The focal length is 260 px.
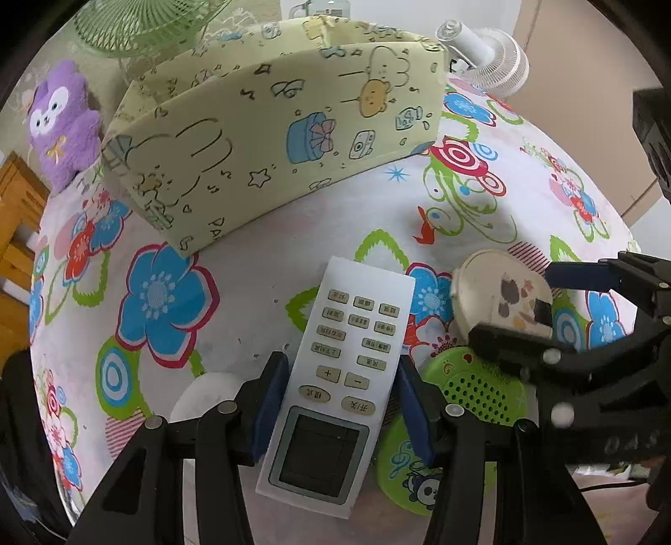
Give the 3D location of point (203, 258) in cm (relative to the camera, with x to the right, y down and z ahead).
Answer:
(-8.6, -2.2, 14.7)

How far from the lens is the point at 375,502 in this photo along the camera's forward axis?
9.8cm

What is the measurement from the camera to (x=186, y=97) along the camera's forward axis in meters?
0.066

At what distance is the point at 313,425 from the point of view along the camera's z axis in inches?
3.85

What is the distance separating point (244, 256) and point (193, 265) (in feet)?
0.120

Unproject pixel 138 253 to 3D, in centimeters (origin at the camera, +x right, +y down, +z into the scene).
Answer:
(-15.1, -2.9, 15.0)

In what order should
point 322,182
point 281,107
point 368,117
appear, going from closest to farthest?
point 281,107 < point 368,117 < point 322,182

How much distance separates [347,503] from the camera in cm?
8.4

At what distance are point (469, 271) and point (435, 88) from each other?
12.2 centimetres

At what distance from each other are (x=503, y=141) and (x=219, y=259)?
0.989 ft

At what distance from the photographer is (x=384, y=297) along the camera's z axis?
11.8cm

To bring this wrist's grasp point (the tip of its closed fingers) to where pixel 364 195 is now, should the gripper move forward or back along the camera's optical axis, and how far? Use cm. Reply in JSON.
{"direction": "forward", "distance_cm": 3.5}

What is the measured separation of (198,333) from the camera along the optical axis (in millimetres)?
130

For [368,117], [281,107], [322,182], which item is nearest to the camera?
[281,107]

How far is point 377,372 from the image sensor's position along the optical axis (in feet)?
0.348

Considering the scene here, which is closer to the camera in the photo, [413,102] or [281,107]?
[281,107]

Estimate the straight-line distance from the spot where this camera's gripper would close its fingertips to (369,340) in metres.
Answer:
0.028

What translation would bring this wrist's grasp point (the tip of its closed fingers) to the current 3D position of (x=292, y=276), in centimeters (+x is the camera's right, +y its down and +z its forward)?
(-2.6, -4.4, 1.3)

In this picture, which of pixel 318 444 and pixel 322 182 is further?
pixel 322 182

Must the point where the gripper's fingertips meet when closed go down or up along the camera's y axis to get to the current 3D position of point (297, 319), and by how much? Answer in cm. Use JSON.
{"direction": "up", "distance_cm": 2.1}

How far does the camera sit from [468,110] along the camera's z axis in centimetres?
22.8

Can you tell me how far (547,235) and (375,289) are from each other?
169 mm

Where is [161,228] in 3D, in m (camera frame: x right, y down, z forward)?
(-0.097, -0.035, 0.115)

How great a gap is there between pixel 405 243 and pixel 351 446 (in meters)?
0.116

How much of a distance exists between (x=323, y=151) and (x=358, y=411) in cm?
13.6

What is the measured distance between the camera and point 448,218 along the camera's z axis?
0.160 m

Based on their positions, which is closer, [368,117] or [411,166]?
[368,117]
